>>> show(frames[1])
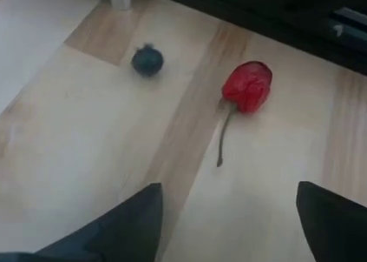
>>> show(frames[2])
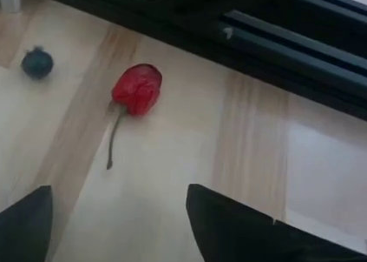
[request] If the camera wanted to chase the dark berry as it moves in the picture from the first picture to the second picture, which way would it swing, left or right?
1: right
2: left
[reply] 2
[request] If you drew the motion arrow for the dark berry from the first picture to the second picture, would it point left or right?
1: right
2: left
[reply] 2
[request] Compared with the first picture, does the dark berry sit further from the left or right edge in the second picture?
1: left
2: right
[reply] 2
